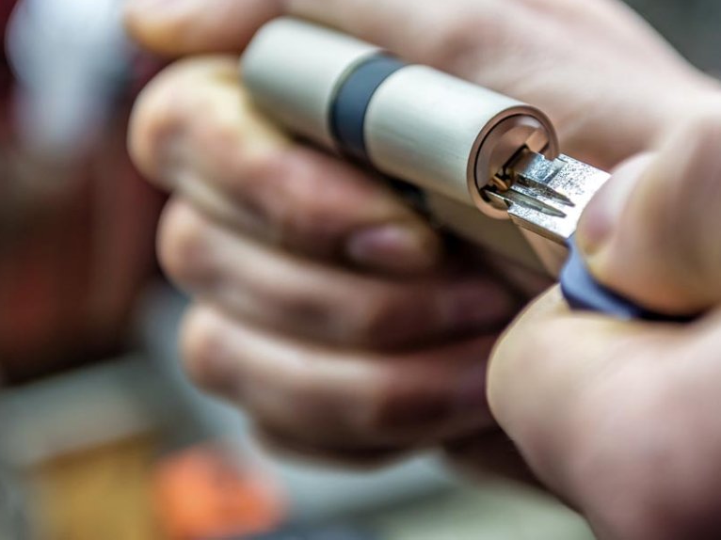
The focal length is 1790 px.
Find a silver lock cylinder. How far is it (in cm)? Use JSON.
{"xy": [391, 110], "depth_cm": 29.5}
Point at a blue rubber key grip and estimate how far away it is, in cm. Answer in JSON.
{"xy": [600, 295], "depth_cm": 24.5}
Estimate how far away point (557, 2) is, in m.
0.38
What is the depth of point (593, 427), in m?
0.22
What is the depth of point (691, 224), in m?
0.23
